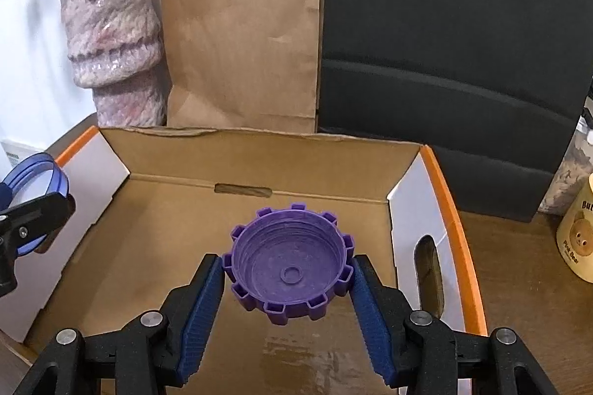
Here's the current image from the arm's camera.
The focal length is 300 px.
For the purple toothed cap located at 289,261, the width is 5.0cm.
Seen from the camera, the purple toothed cap located at 289,261 lies at a depth of 12.3cm.
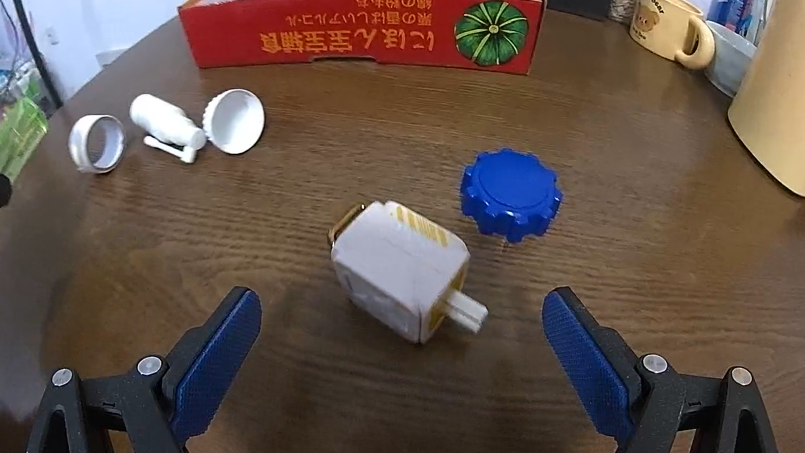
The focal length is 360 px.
Seen from the camera, the yellow mug located at 665,19 lies at a depth of 31.2cm.
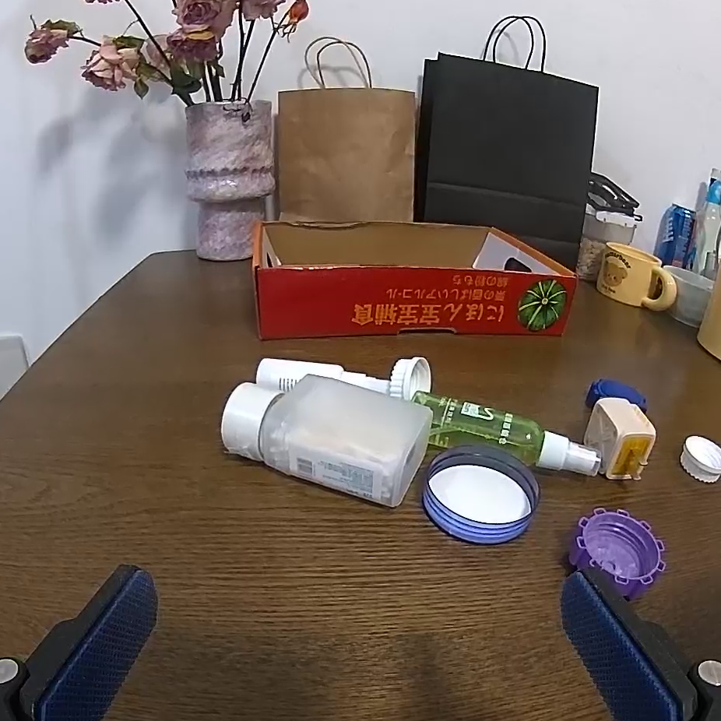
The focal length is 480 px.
Seen from the camera, the purple cap located at 617,544 lies at a depth of 22.6cm.
